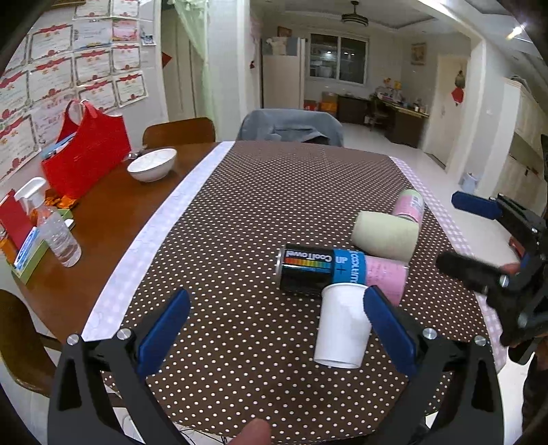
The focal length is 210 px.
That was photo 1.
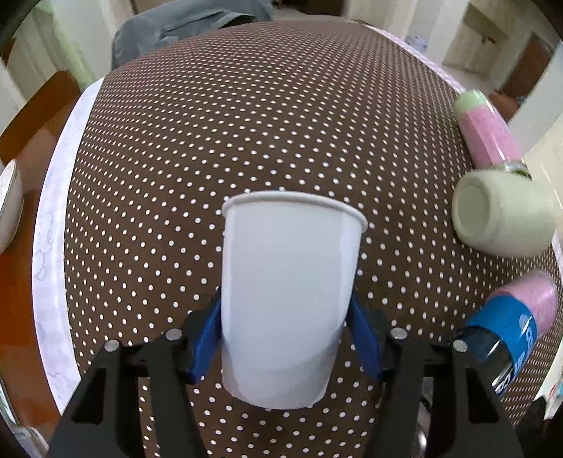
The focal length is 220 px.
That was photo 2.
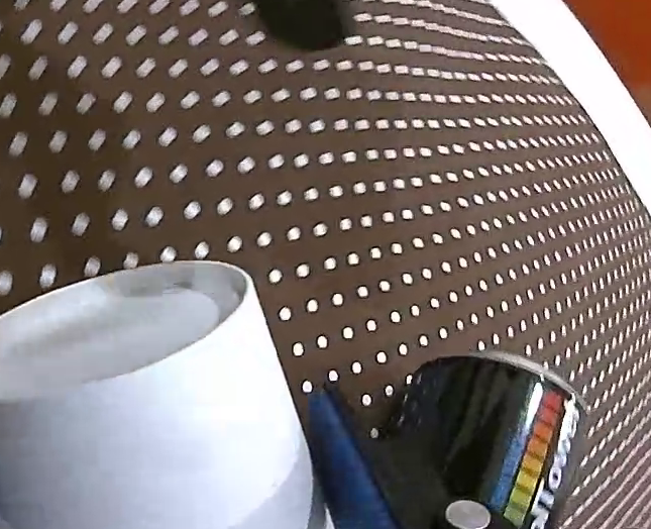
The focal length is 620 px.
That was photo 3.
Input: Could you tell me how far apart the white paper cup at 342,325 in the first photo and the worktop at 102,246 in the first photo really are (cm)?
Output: 48.7 centimeters
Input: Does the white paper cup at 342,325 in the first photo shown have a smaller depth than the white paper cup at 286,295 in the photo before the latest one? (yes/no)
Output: No
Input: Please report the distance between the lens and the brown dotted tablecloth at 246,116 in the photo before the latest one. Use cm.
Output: 19.4 centimeters
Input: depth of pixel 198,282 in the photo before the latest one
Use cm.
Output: 13.8 centimeters
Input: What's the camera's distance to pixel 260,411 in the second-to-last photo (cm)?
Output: 10.6 centimeters
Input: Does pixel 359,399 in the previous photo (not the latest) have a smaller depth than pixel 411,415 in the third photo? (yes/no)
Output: Yes
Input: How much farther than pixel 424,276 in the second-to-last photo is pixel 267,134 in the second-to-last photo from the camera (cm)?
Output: 4.5 centimeters
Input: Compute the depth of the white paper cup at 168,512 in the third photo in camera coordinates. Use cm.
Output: 8.5 centimeters
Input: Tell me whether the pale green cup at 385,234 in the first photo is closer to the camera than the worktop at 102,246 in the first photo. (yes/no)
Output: Yes
